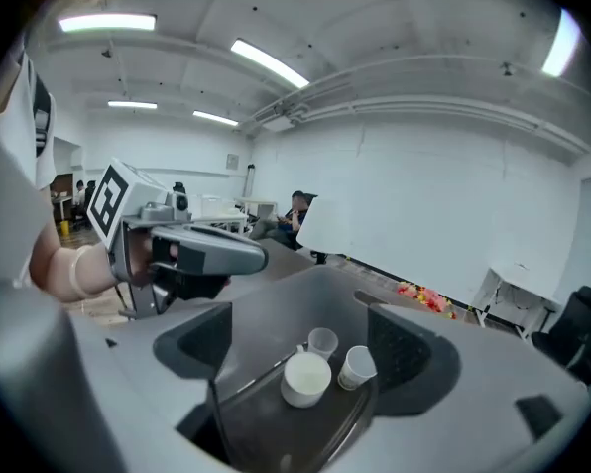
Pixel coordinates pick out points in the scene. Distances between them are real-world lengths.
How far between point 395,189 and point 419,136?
3.279 ft

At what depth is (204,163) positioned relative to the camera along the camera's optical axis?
4205 mm

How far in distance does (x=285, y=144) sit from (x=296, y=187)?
4.767 ft

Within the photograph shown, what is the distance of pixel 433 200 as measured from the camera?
1.681 meters

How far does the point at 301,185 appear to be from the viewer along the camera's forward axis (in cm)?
351.4

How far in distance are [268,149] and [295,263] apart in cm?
475.5

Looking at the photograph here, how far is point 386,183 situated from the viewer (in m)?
2.179

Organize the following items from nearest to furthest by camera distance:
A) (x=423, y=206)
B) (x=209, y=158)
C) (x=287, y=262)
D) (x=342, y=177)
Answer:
(x=287, y=262)
(x=423, y=206)
(x=342, y=177)
(x=209, y=158)

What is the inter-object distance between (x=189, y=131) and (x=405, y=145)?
5.627m

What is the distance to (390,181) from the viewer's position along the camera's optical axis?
2126 millimetres

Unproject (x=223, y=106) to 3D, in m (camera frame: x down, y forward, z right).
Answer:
(-3.505, 3.037, -1.982)

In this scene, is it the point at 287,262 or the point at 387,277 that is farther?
the point at 387,277

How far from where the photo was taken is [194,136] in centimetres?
365.2

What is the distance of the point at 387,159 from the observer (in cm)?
210.0

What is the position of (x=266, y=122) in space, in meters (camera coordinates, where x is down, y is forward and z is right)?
(-2.934, 3.239, -0.773)

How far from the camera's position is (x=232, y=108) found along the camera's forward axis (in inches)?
125.09

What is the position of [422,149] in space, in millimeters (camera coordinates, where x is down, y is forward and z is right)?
(-1349, 1662, 1975)

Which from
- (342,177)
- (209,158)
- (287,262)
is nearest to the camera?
(287,262)

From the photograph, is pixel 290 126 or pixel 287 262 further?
pixel 290 126

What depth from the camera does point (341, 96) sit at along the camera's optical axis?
7.331ft

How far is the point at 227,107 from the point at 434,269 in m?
5.859

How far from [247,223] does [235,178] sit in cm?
226.1

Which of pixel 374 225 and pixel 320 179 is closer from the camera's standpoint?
pixel 374 225
